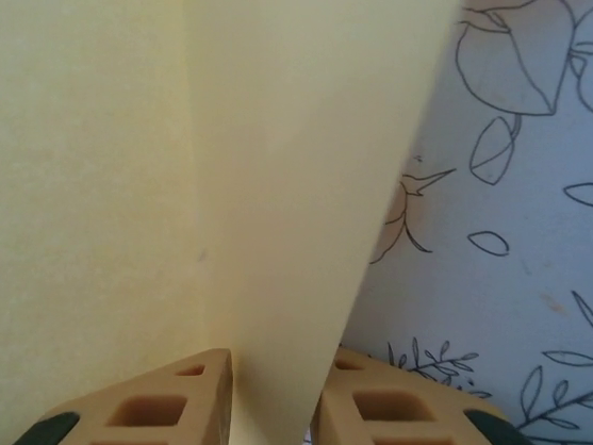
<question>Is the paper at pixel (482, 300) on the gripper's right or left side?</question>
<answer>right</answer>
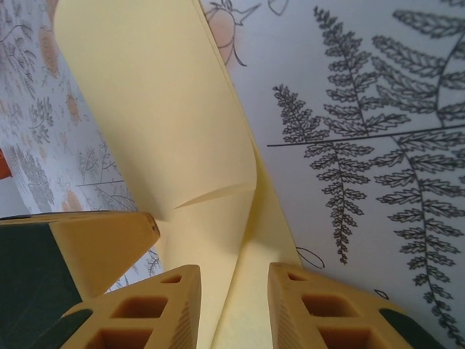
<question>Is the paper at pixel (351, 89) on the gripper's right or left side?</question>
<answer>right</answer>
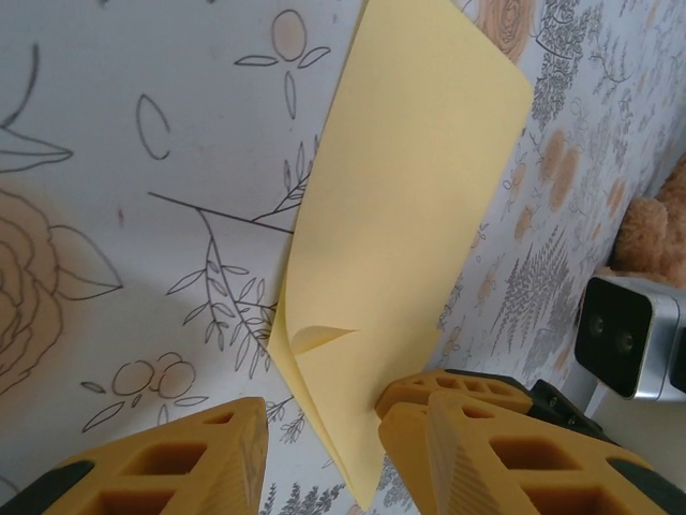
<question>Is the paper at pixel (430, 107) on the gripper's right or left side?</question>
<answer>right</answer>
